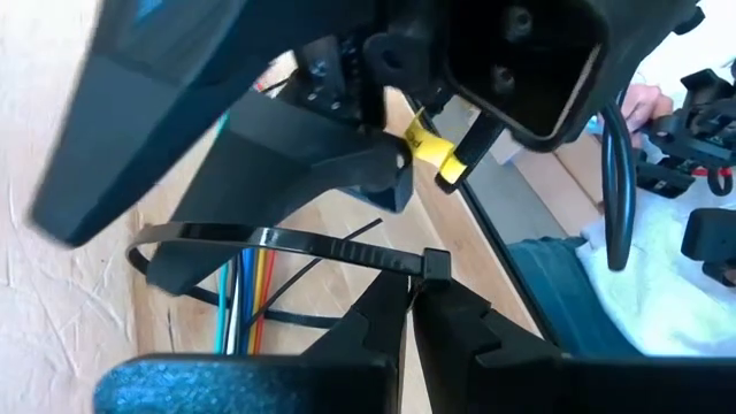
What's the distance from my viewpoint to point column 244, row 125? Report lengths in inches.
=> about 4.8 in
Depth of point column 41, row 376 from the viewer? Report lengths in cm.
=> about 11.4 cm
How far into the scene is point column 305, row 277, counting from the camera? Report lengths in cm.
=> about 18.5 cm
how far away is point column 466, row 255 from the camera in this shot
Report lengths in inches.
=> about 10.4 in
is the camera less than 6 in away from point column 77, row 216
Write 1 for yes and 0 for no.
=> 1
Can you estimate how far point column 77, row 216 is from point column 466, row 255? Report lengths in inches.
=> about 9.2 in
